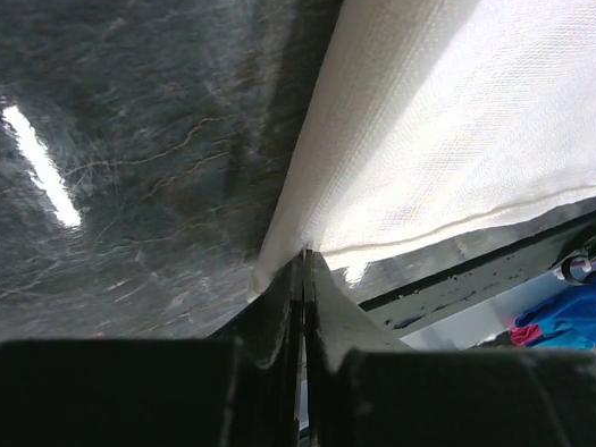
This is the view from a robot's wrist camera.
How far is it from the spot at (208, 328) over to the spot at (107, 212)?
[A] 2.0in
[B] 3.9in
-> B
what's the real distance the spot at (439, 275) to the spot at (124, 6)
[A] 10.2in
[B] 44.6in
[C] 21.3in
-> A
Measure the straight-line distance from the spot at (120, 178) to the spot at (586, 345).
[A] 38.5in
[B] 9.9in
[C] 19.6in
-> A
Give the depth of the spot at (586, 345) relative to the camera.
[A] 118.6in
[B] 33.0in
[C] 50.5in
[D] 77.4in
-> B
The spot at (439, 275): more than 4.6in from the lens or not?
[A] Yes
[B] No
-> A
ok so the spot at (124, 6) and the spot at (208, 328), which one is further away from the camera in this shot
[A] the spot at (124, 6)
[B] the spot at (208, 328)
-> B
